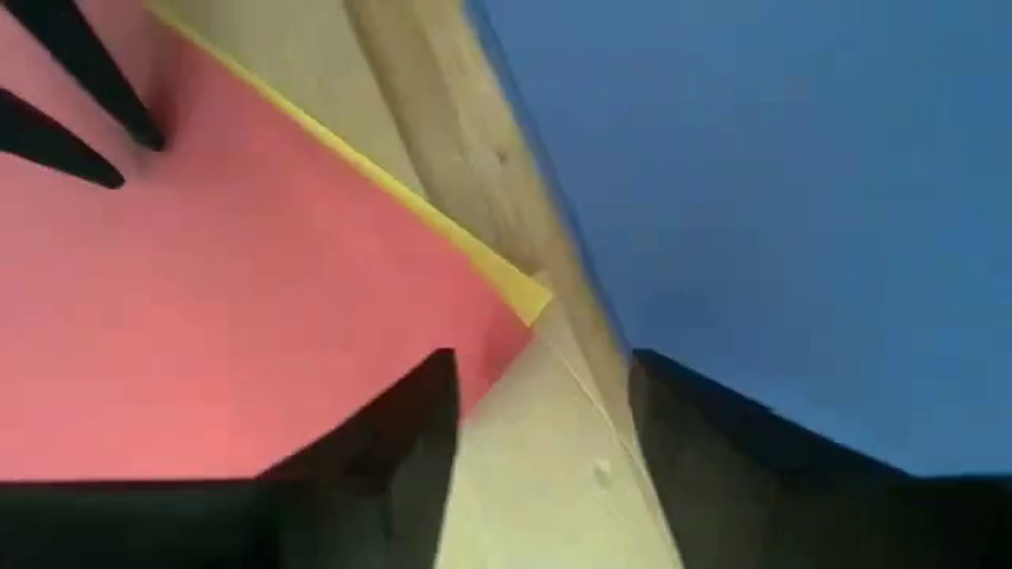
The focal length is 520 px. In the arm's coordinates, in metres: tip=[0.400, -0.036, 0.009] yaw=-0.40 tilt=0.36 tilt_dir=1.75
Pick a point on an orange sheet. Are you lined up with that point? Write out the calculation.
Orange sheet: at (230, 293)
Spot straight below the gripper: (564, 358)
Gap right in the picture ≈ -0.090 m
Gap up in the picture ≈ 0.014 m
Picture right, in the arm's axes = (cos(yaw), sin(yaw)) = (cos(-0.40), sin(-0.40)) = (0.921, -0.389)
Picture up, in the arm's axes = (-sin(yaw), cos(yaw)) = (0.389, 0.921)
Move = gap right × picture right + gap up × picture up = -0.090 × (0.921, -0.389) + 0.014 × (0.389, 0.921) = (-0.077, 0.048) m
New position = tip + move = (0.400, -0.036) + (-0.077, 0.048) = (0.323, 0.012) m
Distance to move = √((-0.077)² + 0.048²) = 0.091 m
Lined up (within 0.02 m)? 0.091 ≥ 0.02, so no
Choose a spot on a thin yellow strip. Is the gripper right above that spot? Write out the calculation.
Thin yellow strip: at (525, 294)
Spot straight below the gripper: (564, 358)
Gap right in the picture ≈ -0.009 m
Gap up in the picture ≈ 0.016 m
Picture right, in the arm's axes = (cos(yaw), sin(yaw)) = (cos(-0.40), sin(-0.40)) = (0.921, -0.389)
Picture up, in the arm's axes = (-sin(yaw), cos(yaw)) = (0.389, 0.921)
Move = gap right × picture right + gap up × picture up = -0.009 × (0.921, -0.389) + 0.016 × (0.389, 0.921) = (-0.002, 0.018) m
New position = tip + move = (0.400, -0.036) + (-0.002, 0.018) = (0.398, -0.018) m
Distance to move = √((-0.002)² + 0.018²) = 0.018 m
Lined up (within 0.02 m)? 0.018 < 0.02, so yes
